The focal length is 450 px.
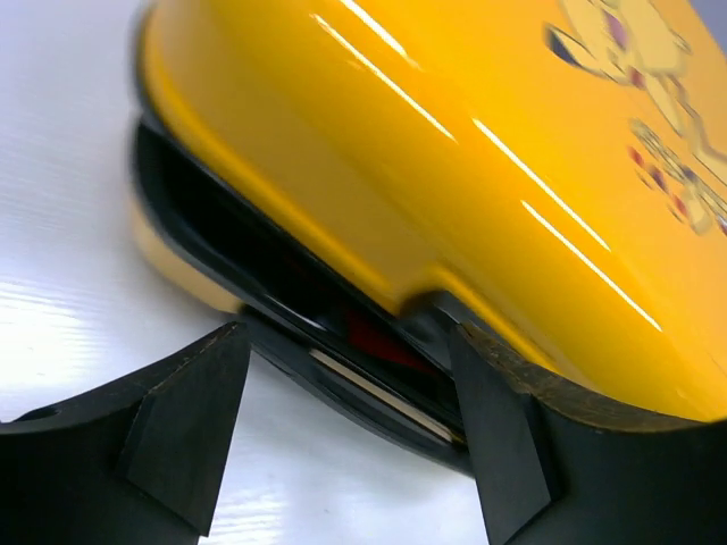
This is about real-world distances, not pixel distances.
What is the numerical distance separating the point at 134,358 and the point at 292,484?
14.0cm

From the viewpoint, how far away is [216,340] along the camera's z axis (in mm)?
120

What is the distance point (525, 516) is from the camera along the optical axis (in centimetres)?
8.2

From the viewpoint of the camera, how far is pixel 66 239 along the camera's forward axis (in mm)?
262

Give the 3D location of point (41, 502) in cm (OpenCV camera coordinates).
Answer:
(-4.3, 3.0, 5.8)

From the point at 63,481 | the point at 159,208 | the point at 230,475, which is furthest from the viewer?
the point at 230,475

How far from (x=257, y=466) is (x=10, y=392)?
150 mm

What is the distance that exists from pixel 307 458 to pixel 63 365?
17.1cm

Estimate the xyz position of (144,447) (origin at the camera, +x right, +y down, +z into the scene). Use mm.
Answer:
(-40, 32, 80)

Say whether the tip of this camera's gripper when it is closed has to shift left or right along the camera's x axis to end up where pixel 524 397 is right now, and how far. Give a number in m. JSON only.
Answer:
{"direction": "right", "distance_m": 0.036}

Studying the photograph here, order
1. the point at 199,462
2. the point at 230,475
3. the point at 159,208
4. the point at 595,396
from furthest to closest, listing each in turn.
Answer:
the point at 230,475
the point at 159,208
the point at 199,462
the point at 595,396

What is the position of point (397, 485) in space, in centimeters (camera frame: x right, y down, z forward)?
(2.7, 17.5, 36.5)

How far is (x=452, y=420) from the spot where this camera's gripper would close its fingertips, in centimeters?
13.8

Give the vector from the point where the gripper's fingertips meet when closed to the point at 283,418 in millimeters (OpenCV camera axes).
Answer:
(-53, 88, 170)

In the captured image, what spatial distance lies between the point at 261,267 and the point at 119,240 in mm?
118

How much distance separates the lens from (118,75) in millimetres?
298

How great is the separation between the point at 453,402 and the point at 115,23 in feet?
1.11

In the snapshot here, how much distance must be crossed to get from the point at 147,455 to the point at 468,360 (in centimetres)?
8.4

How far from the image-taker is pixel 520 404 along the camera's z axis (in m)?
0.08

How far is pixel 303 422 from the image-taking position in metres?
0.33

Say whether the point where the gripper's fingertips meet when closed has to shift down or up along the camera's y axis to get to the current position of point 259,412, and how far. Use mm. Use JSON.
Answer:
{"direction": "down", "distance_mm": 81}

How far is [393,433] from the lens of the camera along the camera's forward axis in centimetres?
26.5

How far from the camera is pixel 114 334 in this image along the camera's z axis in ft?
0.87

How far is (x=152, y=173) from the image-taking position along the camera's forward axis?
0.21 m

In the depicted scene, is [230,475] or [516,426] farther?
[230,475]

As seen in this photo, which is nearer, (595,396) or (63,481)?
(63,481)

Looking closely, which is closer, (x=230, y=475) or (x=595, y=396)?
(x=595, y=396)
